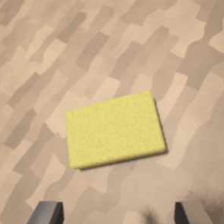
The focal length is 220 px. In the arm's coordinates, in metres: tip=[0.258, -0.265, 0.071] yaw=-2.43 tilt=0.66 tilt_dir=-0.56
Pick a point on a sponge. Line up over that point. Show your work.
Sponge: pixel (113, 131)
Where the gripper would land if it went straight down: (152, 194)
Error right in the picture ≈ -0.039 m
Error up in the picture ≈ 0.070 m
Picture right, in the arm's axes = (cos(yaw), sin(yaw)) = (cos(-2.43), sin(-2.43)) = (-0.757, -0.653)
Picture up, in the arm's axes = (-sin(yaw), cos(yaw)) = (0.653, -0.757)
Move = error right × picture right + error up × picture up = -0.039 × (-0.757, -0.653) + 0.070 × (0.653, -0.757) = (0.075, -0.028) m
Goal = tip + move = (0.258, -0.265) + (0.075, -0.028) = (0.333, -0.293) m
Distance to move = √(0.075² + (-0.028)²) = 0.080 m
Lined up before moving (within 0.02 m)? 0.080 ≥ 0.02, so no
